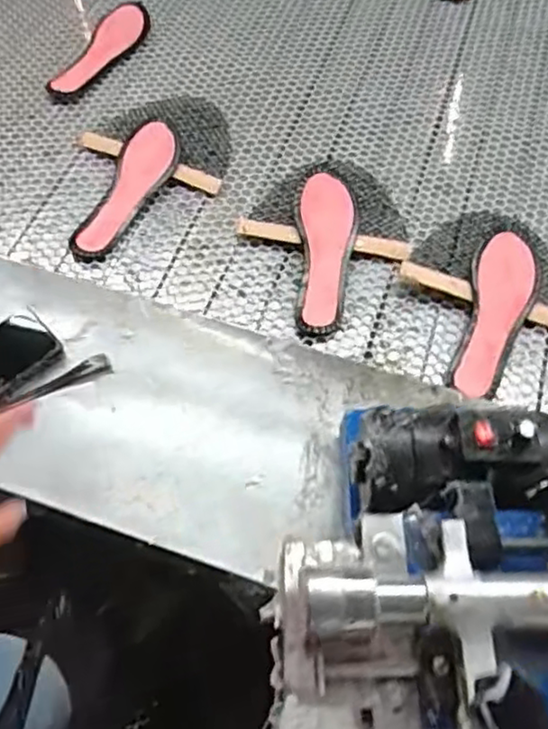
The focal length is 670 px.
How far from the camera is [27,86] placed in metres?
0.984

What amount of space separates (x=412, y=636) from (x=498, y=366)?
40.4 centimetres

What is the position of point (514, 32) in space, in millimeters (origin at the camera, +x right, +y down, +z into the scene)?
(391, -540, 1057)

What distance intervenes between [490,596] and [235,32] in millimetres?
951

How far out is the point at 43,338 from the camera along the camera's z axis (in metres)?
0.731

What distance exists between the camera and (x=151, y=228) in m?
0.853

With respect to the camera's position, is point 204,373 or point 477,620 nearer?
point 477,620

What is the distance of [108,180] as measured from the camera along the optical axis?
890mm

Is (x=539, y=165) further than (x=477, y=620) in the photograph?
Yes

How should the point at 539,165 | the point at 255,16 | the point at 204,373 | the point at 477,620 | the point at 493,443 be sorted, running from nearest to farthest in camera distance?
the point at 477,620 < the point at 493,443 < the point at 204,373 < the point at 539,165 < the point at 255,16

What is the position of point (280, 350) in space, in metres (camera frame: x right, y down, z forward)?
(0.007, -0.016, 0.733)

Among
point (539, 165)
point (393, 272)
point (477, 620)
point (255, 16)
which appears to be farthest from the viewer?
point (255, 16)

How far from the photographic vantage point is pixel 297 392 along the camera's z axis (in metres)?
0.723

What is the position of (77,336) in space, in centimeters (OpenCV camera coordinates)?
(-21.6, -3.2, 74.3)

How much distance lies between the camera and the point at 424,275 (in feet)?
2.687

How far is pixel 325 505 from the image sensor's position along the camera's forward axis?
66.9cm

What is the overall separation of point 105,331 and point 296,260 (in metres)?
0.250

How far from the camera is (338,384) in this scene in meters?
0.729

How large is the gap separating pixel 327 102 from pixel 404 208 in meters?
0.221

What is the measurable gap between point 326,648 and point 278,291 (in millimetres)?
472

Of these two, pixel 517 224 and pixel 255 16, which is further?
pixel 255 16

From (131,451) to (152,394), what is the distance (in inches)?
2.54

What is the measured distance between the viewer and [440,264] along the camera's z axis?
2.754ft
